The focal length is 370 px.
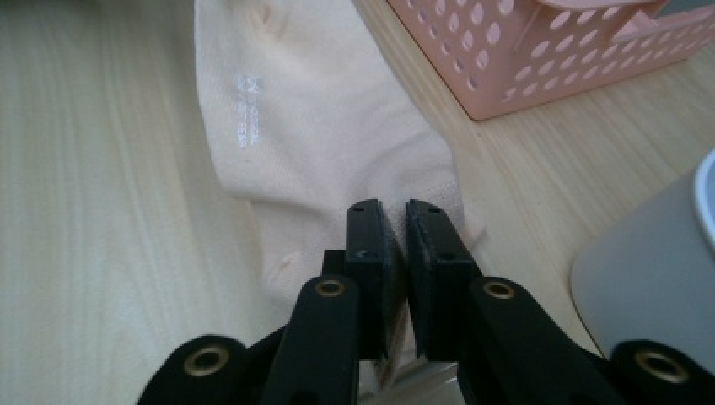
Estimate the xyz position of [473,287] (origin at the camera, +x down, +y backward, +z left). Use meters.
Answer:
(0.016, -0.069, -0.022)

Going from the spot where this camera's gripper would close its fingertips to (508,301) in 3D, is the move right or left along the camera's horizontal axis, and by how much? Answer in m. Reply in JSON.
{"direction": "right", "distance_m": 0.018}

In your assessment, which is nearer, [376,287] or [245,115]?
[376,287]

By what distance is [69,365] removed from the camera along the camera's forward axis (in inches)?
5.59

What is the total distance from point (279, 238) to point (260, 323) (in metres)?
0.06

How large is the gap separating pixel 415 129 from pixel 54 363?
0.16m

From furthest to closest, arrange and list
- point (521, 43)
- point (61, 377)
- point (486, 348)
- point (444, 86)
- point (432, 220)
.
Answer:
point (444, 86), point (521, 43), point (61, 377), point (432, 220), point (486, 348)

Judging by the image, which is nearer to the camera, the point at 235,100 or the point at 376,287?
the point at 376,287

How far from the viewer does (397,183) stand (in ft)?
0.31

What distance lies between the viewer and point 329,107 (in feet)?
0.39

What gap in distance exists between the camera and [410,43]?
0.806 ft

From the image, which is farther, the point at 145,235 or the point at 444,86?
the point at 444,86

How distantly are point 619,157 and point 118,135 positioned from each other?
0.926 feet

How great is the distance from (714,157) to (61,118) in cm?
28.5

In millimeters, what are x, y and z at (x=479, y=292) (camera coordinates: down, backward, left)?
(17, -67, -23)

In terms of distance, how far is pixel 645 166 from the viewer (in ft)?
0.70

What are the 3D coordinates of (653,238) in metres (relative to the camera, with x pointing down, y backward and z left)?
(0.012, -0.124, -0.101)

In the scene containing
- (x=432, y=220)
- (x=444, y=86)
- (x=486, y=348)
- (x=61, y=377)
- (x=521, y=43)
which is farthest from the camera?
(x=444, y=86)

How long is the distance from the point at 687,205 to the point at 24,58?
12.76 inches

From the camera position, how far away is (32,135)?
190 millimetres

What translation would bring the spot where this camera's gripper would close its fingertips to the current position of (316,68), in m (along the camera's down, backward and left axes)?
(-0.056, -0.021, 0.024)

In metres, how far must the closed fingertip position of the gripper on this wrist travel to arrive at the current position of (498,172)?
0.12

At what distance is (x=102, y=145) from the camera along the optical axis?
190 mm

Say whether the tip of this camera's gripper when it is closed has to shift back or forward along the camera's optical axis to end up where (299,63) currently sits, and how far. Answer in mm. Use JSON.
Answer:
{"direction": "forward", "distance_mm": 25}

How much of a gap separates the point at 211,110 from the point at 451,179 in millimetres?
81

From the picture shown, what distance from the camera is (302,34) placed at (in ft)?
0.48

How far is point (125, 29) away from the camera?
23.2cm
